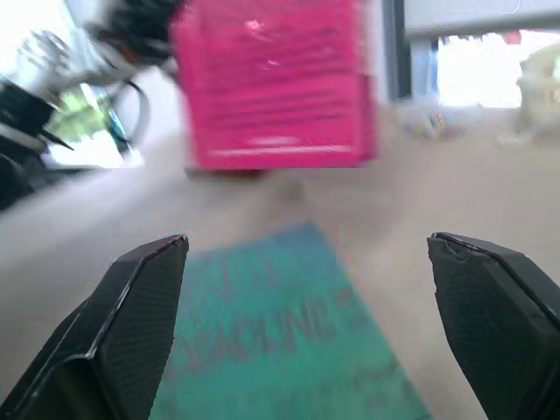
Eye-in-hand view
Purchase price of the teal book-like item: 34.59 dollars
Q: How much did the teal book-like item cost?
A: 34.59 dollars
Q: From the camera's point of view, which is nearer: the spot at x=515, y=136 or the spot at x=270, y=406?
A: The nearer one is the spot at x=270, y=406.
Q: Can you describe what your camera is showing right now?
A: A blurry view past two dark gripper fingers shows a teal book-like item lying on a pale surface, with a bright pink boxy object and some clutter behind it.
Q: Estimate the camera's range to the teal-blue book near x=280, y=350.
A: Its depth is about 22.4 centimeters.
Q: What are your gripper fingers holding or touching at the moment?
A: Nothing, the fingers are open.
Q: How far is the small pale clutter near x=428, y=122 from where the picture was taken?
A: Its depth is about 49.4 centimeters.
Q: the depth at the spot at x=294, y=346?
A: Looks like 22.4 centimeters.
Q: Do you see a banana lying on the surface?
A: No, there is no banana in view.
